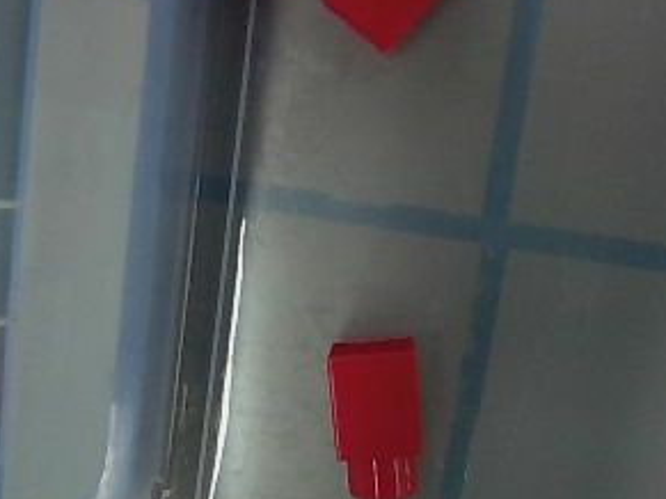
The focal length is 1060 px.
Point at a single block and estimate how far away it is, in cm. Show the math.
Position in the image: (376, 420)
Opposite edges: (334, 426), (423, 420)
Size in the image = √((423 − 334)² + (426 − 420)²) = 89 px
True size ≈ 3.1 cm
Distance from the camera = focal length × true size ÷ size in the image = 1060 × 3.1 ÷ 89 = 36.9 cm
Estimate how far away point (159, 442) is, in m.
0.41
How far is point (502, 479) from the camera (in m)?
0.41
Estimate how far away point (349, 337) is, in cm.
40.0
